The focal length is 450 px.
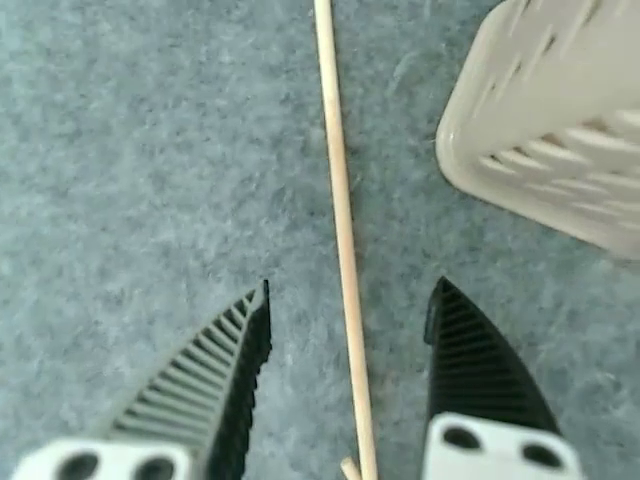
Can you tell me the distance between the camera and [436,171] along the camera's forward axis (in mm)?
164

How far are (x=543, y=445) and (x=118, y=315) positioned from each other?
0.470 feet

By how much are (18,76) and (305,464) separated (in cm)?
17.6

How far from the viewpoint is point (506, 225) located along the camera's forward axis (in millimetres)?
164

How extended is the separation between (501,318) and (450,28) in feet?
0.345

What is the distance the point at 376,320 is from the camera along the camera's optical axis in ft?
0.554

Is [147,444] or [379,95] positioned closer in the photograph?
[147,444]

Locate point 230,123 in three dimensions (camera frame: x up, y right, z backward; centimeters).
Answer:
(4.0, -2.9, -16.2)

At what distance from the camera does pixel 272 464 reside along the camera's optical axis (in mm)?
177

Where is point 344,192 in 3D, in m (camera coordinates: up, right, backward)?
(0.016, 0.012, -0.164)

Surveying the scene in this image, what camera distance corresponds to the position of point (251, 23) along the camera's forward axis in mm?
159

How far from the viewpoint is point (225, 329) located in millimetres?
110

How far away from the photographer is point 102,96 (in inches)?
6.31

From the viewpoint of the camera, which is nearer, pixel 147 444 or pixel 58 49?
pixel 147 444

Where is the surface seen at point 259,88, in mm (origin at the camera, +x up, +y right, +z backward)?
(53, -18, -161)

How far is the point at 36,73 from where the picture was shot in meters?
0.159

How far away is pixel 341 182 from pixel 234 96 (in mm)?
49

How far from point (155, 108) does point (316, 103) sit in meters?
0.057

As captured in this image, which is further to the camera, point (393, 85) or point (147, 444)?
point (393, 85)

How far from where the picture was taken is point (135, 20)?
0.518 feet
